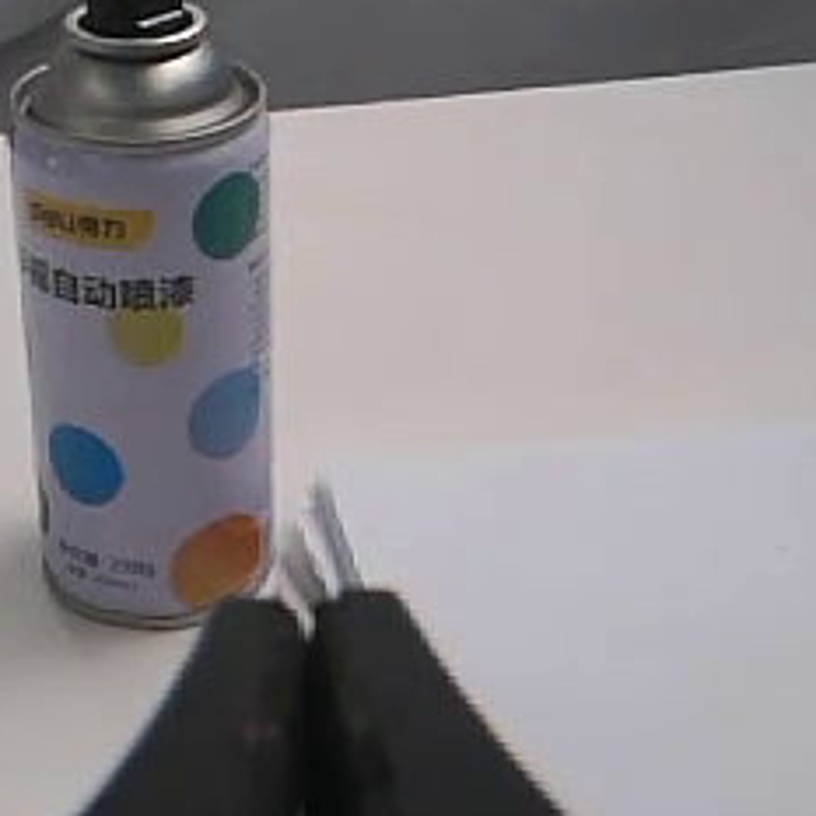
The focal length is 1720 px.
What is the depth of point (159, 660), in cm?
41.5
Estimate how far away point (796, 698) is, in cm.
39.5
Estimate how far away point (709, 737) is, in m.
0.384
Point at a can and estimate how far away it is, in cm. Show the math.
Pixel: (138, 134)
Endpoints: (24, 290), (269, 287)
Size in the image = sqrt((269 - 24)**2 + (290 - 287)**2) = 245 px
True size ~ 5.6 cm
Depth = focal length * true size / size in the image = 1720 * 5.6 / 245 = 39.3 cm
